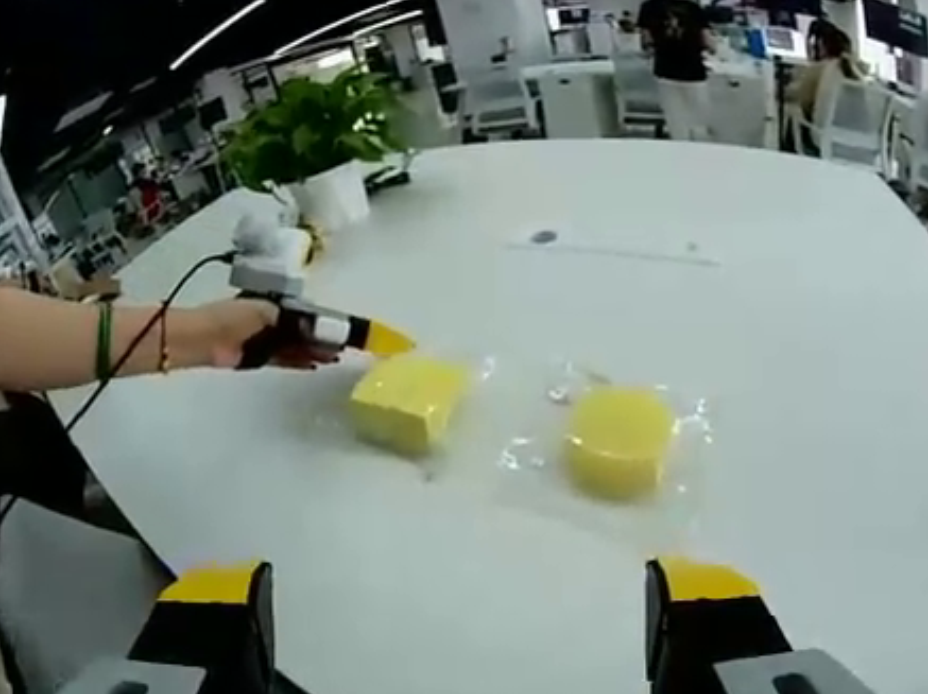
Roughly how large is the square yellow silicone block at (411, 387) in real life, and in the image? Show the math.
Real size ~ 8.2 cm
Edge pixels: (384, 441), (426, 358)
Size in pixels = sqrt((426 - 384)**2 + (441 - 358)**2) = 93 px
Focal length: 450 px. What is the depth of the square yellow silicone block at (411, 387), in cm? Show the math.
Depth = focal length * real size / size in pixels = 450 * 8.2 / 93 = 39.7 cm
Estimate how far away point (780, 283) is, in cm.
42.3
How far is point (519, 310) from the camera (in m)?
0.497
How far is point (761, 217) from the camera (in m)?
0.544
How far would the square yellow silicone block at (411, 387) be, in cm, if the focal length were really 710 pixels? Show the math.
Depth = focal length * real size / size in pixels = 710 * 8.2 / 93 = 62.6 cm
